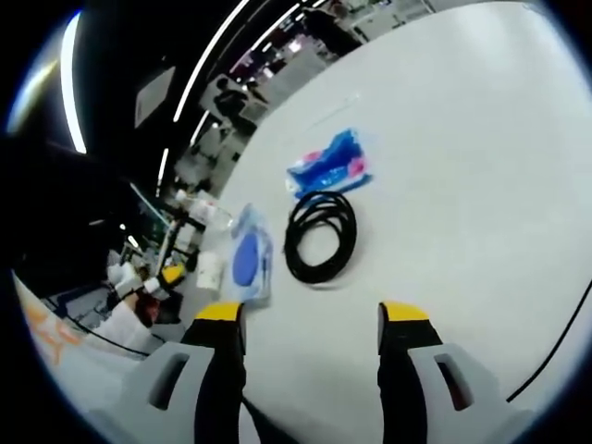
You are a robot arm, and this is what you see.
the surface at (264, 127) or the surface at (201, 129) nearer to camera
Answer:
The surface at (264, 127).
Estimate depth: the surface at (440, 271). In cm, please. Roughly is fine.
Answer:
About 12 centimetres.
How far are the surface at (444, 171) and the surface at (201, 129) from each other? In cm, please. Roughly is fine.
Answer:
About 487 centimetres.
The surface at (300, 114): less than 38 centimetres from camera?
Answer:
Nope.
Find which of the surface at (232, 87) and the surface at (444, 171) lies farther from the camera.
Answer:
The surface at (232, 87).
